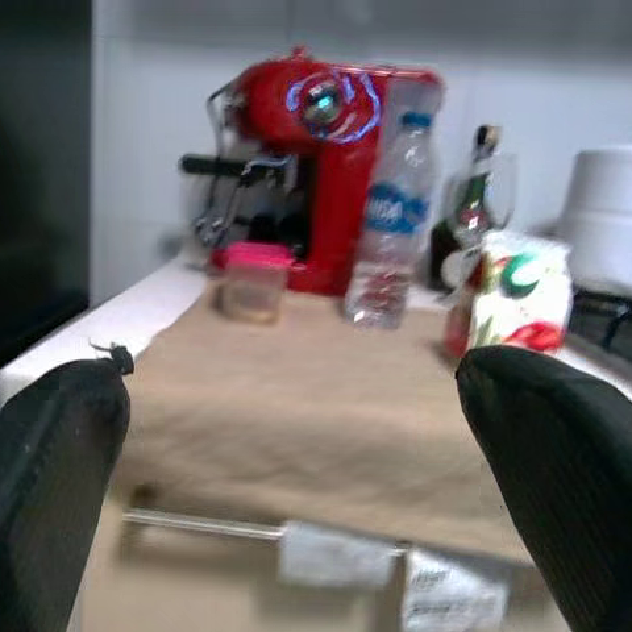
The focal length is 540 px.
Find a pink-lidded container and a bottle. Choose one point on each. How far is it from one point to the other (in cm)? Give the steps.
Pink-lidded container: pixel (256, 266), depth: about 47.2 cm
Bottle: pixel (402, 178), depth: about 47.7 cm
Offset across the image: about 15.3 cm
Depth offset = 47.7 - 47.2 = 0.5 cm
Distance = sqrt(offset across the image^2 + depth offset^2) = sqrt(15.3^2 + 0.5^2) = 15.3 cm
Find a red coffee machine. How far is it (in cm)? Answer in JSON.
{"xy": [315, 115], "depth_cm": 57.5}
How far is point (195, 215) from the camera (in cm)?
83.3
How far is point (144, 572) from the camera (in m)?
0.335
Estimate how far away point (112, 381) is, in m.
0.092
